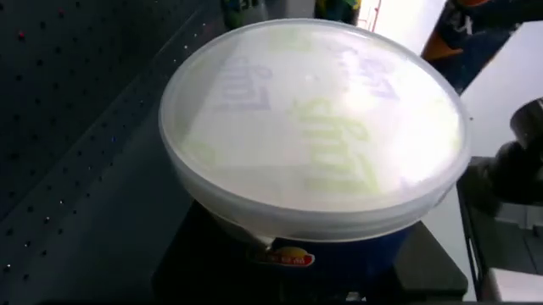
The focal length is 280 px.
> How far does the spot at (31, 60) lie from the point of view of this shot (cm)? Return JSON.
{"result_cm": 25.4}
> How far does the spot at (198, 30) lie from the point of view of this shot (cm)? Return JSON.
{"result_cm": 52.1}
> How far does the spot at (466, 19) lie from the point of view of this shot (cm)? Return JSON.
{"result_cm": 26.4}
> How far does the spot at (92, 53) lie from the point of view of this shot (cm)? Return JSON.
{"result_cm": 31.4}
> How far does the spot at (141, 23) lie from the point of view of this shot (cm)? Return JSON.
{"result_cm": 38.0}
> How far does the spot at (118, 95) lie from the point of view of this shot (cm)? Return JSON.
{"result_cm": 36.5}
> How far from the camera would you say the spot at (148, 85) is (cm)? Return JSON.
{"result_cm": 41.3}
